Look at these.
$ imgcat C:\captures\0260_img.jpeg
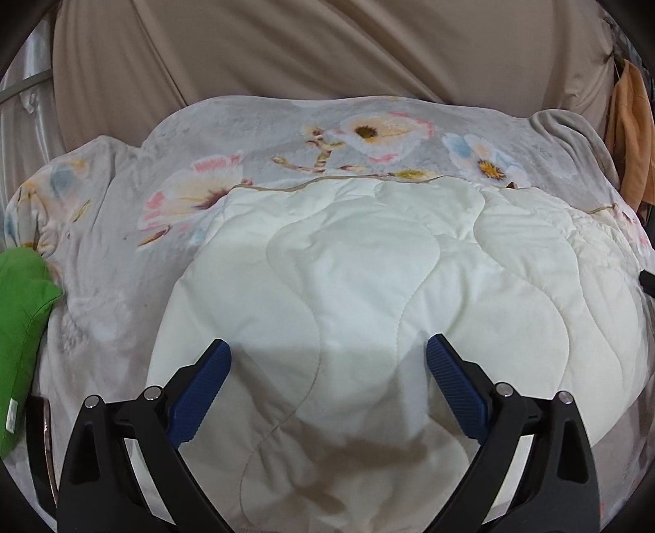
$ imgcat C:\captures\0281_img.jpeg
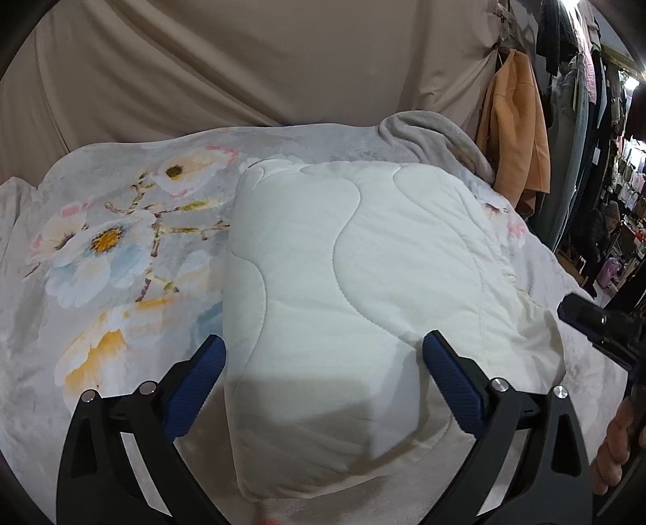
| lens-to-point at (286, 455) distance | 88 millimetres |
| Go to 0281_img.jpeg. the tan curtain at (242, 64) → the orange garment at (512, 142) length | 733 millimetres |
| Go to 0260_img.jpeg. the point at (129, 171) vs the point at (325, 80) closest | The point at (129, 171) |
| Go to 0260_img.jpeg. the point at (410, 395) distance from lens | 102 millimetres |
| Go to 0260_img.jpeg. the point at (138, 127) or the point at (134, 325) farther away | The point at (138, 127) |
